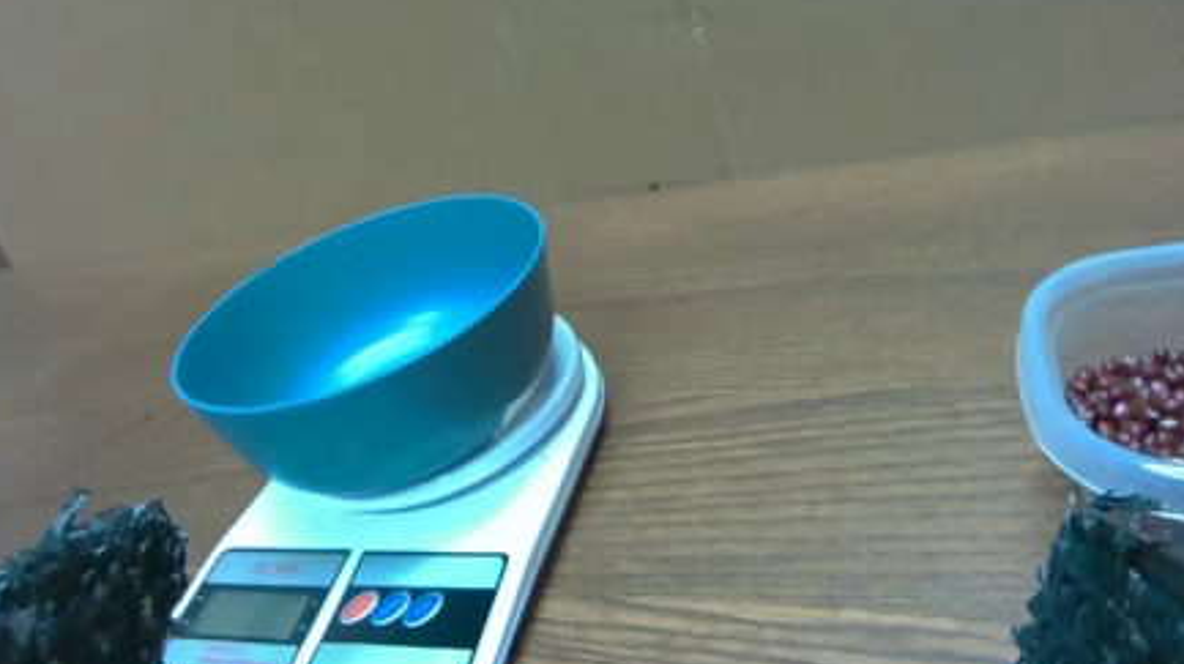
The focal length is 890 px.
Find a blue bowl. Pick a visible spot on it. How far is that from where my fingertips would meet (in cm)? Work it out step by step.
Where the fingertips would meet: pixel (616, 556), depth ≈ 9.5 cm
Blue bowl: pixel (293, 348), depth ≈ 44.0 cm
Forward = object depth - fingertip depth = 44.0 - 9.5 = 34.5 cm
Right of the fingertips ≈ -16.1 cm
Down from the fingertips ≈ 2.4 cm
Total distance = √(forward² + right² + down²) = √(34.5² + (-16.1)² + 2.4²) = 38.1 cm
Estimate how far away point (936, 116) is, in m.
0.581
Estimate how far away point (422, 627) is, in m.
0.319
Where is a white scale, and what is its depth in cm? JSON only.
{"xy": [348, 613], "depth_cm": 33.4}
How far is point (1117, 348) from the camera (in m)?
0.310
